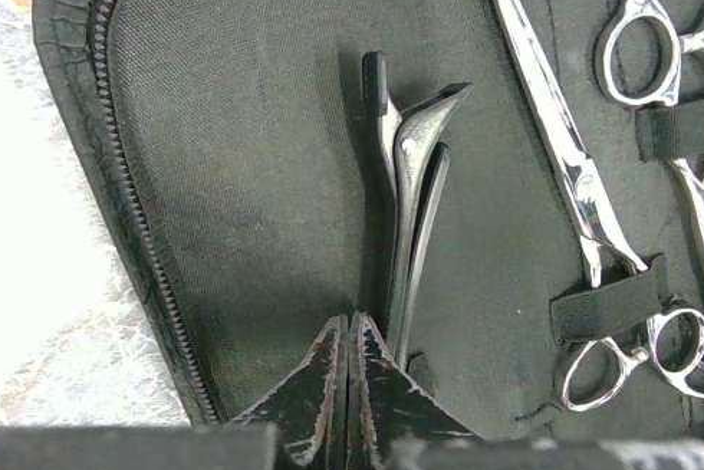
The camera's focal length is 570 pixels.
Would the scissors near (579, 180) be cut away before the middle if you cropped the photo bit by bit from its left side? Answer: no
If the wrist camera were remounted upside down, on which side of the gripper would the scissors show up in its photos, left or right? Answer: left
